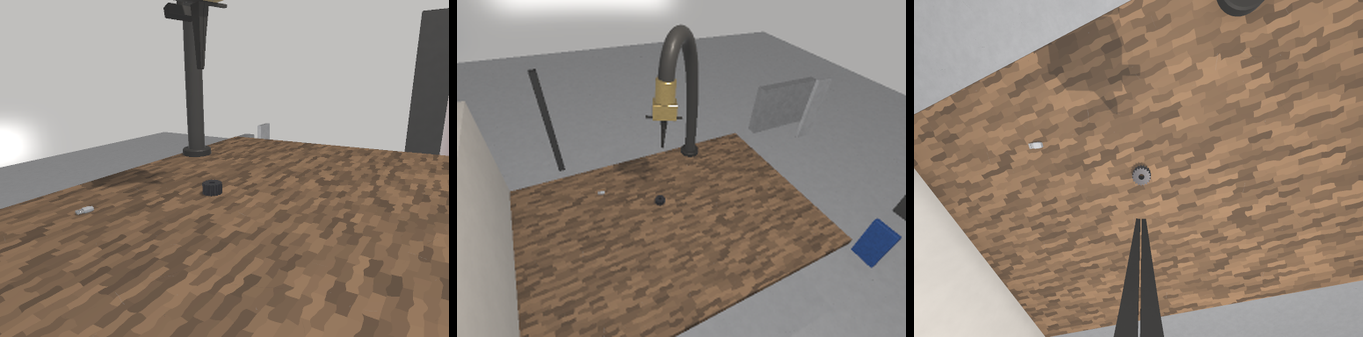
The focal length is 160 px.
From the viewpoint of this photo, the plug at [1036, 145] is 367 mm away.
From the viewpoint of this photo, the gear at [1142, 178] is 368 mm away.
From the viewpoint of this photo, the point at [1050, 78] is 332 mm away.
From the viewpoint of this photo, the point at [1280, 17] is 279 mm away.
